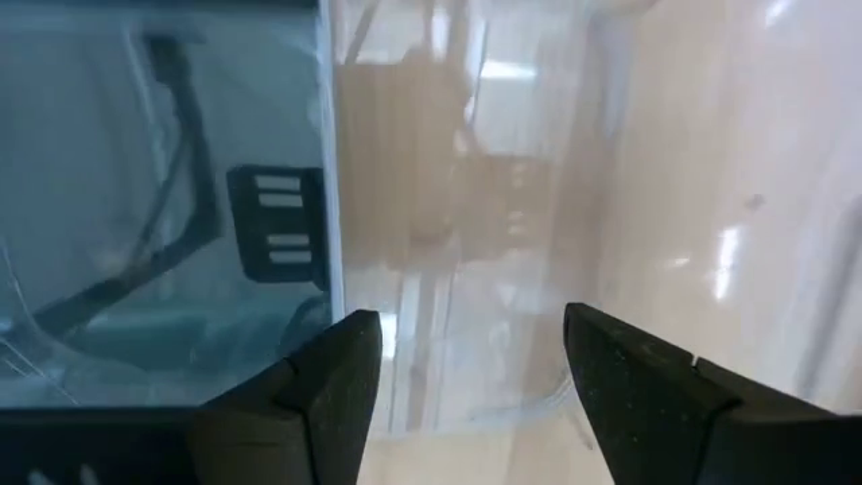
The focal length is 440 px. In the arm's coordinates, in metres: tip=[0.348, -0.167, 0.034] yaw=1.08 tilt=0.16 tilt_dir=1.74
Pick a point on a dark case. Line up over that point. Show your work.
Dark case: at (148, 202)
Where the gripper would land: (448, 264)
Gap right in the picture ~ -0.092 m
Gap up in the picture ~ 0.023 m
Picture right, in the arm's axes = (cos(yaw), sin(yaw)) = (cos(1.08), sin(1.08)) = (0.471, 0.882)
Picture up, in the arm's axes = (-sin(yaw), cos(yaw)) = (-0.882, 0.471)
Move = gap right * picture right + gap up * picture up = -0.092 * (0.471, 0.882) + 0.023 * (-0.882, 0.471) = (-0.064, -0.070) m
Goal = tip + move = (0.348, -0.167) + (-0.064, -0.070) = (0.284, -0.237) m
Distance to move = sqrt((-0.064)**2 + (-0.070)**2) = 0.095 m
Lined up before the move (within 0.02 m)? 0.095 >= 0.02, so no
